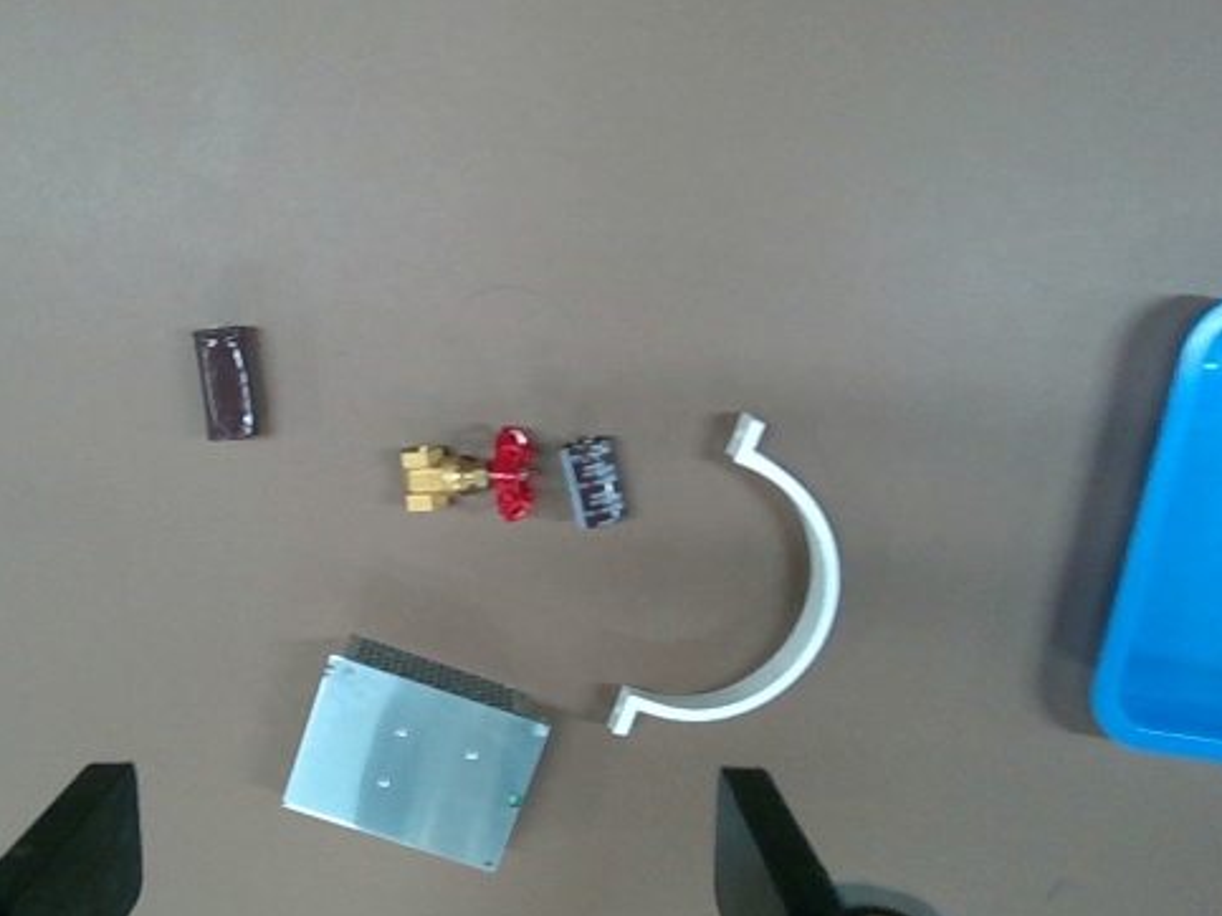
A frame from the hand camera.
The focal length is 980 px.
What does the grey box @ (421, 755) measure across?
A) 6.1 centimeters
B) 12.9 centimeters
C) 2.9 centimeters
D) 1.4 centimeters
B
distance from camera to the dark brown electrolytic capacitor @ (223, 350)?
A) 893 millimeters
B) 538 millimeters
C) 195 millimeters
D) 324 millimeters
B
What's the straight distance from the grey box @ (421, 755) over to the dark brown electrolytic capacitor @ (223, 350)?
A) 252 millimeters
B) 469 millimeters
A
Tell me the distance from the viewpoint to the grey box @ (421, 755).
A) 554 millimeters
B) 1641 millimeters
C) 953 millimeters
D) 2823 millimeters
A
